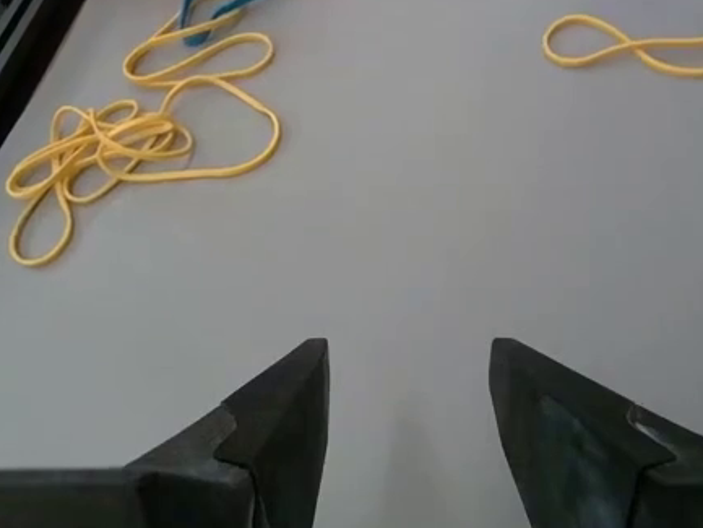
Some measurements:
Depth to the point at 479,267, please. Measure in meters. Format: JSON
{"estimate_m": 0.191}
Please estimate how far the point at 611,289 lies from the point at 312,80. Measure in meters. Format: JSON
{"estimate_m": 0.161}
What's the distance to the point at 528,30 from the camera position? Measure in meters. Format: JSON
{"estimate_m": 0.244}
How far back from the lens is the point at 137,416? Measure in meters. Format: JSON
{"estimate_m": 0.184}
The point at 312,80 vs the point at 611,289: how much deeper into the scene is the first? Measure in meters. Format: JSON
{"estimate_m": 0.071}
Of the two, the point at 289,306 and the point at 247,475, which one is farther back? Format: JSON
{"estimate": "point at 289,306"}
